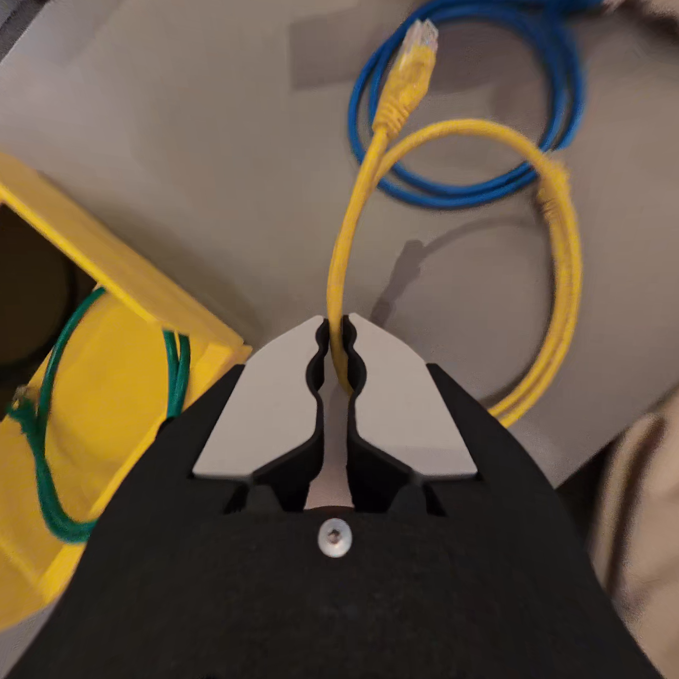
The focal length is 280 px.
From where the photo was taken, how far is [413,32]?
0.367 feet

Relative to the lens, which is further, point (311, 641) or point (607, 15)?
point (607, 15)

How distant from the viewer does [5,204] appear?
0.23m

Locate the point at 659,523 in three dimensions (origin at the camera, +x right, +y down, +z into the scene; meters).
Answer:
(0.212, 0.122, 0.189)

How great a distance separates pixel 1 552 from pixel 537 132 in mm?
444

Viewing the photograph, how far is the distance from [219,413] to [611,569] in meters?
0.30

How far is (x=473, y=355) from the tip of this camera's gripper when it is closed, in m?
0.11

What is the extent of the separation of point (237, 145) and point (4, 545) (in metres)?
0.32

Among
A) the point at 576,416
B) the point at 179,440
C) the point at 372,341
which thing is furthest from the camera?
the point at 576,416

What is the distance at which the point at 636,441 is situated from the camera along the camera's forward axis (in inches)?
8.23

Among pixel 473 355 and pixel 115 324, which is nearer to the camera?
pixel 473 355

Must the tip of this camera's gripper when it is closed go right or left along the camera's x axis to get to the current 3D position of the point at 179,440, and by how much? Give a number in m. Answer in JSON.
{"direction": "left", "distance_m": 0.038}

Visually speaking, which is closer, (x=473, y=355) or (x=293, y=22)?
(x=473, y=355)

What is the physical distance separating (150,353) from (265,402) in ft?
0.64

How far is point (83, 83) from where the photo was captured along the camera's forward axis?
250 millimetres

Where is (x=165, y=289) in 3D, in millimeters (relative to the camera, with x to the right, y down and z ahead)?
(-112, -32, 183)

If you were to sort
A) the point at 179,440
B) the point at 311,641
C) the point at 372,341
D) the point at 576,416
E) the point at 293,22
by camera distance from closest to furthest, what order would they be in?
the point at 311,641 → the point at 179,440 → the point at 372,341 → the point at 576,416 → the point at 293,22

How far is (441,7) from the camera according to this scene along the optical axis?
19.8cm

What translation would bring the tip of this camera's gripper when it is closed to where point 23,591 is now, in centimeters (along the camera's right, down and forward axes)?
(-19.1, 16.3, 3.1)

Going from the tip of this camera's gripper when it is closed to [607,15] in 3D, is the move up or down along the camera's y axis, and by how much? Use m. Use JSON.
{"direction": "up", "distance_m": 0.206}

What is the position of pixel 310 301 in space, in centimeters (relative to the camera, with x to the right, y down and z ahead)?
(-2.1, -2.8, 21.2)

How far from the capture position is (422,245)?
0.659 feet

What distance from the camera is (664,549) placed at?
0.18 metres

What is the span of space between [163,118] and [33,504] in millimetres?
313

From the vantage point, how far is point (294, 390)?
0.08m

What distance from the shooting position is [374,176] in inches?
4.52

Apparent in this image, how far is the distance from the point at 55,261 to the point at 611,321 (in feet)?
1.34
